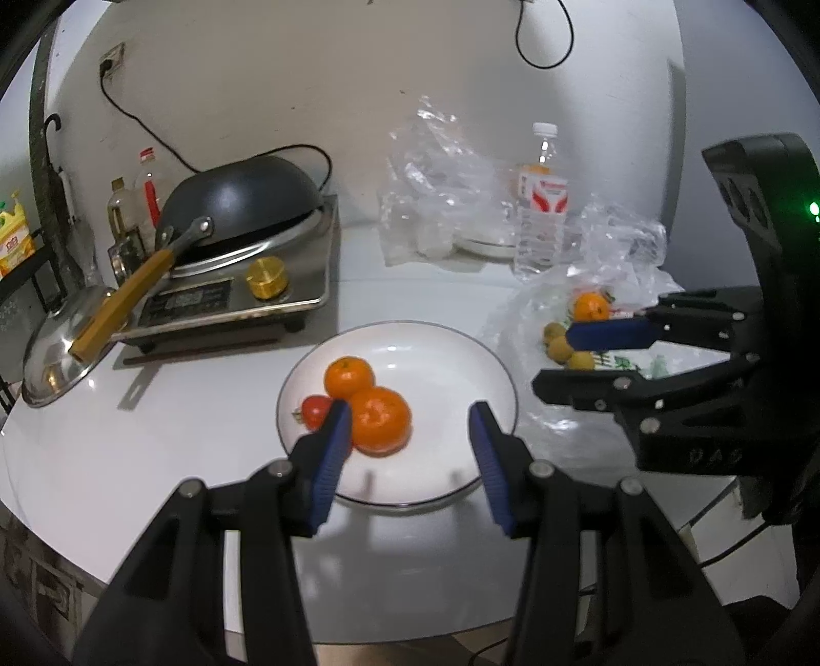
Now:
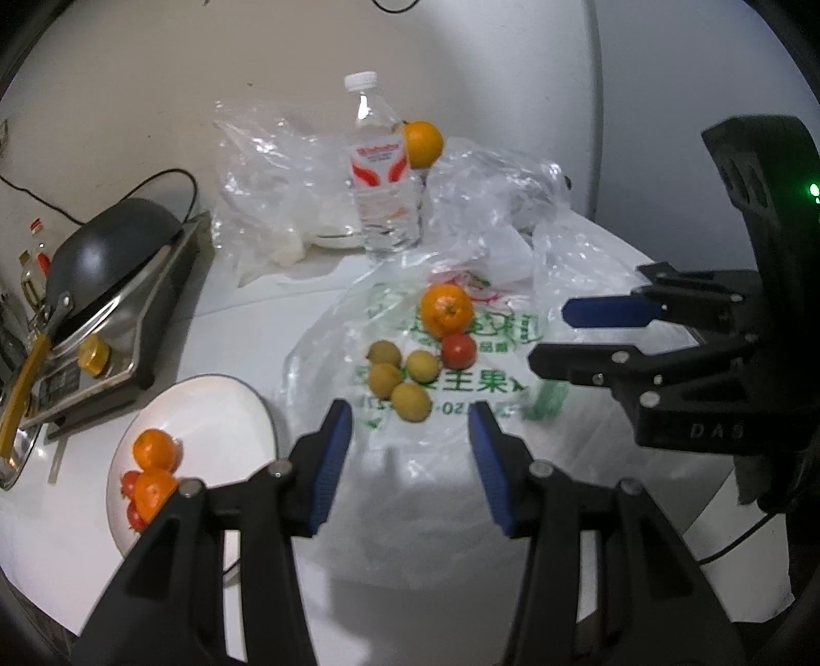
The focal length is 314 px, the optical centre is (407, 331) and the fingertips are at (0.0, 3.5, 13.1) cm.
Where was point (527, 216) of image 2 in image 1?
[637, 258]
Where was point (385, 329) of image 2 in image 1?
[551, 317]
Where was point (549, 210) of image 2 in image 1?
[652, 257]
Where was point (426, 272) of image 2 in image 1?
[579, 282]
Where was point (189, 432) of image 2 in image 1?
[394, 367]
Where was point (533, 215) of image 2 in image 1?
[642, 259]
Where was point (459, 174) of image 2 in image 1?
[603, 218]
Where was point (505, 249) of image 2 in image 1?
[630, 277]
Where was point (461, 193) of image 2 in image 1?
[605, 232]
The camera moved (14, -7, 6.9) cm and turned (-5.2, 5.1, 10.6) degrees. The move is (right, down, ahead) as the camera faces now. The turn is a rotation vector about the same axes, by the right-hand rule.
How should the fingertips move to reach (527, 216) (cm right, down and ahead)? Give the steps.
Match in image 1: (637, 258)
Lens distortion: too large to triangulate
Estimated depth ≈ 27.3 cm
Right of the camera ≈ 11.6 cm
Down from the camera ≈ -11.1 cm
From the fingertips = (right, down, depth) - fingertips = (11.6, -11.1, 27.3) - (0.0, 3.5, 13.1) = (11.6, -14.6, 14.2) cm
Between the fingers? no
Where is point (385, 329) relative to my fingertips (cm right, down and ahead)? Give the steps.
Match in image 1: (551, 317)
Lens distortion: too large to triangulate
Estimated depth ≈ 26.8 cm
Right of the camera = (x - centre x) × depth / focal length = (385 - 407) × 26.8 / 314 = -1.9 cm
Down from the camera = (y - centre y) × depth / focal length = (329 - 331) × 26.8 / 314 = -0.2 cm
From the fingertips = (right, down, depth) - fingertips = (-1.9, -0.2, 26.8) - (0.0, 3.5, 13.1) = (-1.9, -3.7, 13.7) cm
Between the fingers? no
